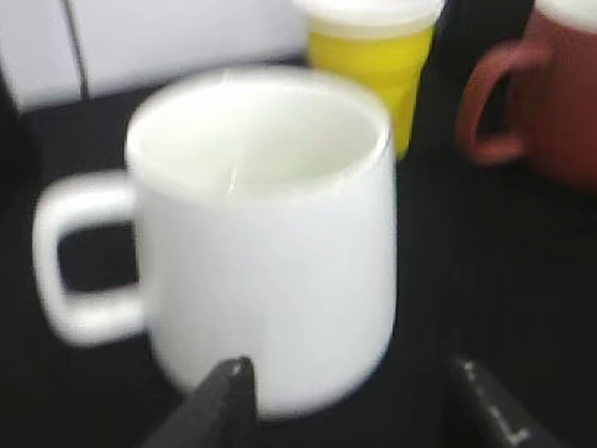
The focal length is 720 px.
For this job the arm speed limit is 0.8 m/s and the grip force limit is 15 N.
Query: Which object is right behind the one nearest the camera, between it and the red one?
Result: A yellow cup with a white top is right behind the white mug.
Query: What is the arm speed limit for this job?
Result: 0.8 m/s
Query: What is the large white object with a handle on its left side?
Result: It is a white mug.
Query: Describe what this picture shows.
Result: A blurry close view shows a white mug on a black surface, with a yellow cup and a red mug behind it and dark gripper fingers at the bottom edge.
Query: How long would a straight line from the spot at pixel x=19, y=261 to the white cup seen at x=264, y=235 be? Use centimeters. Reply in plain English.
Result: I'd say 14.2 cm.
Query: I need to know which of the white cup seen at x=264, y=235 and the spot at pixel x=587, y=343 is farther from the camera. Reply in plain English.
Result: Farther: the spot at pixel x=587, y=343
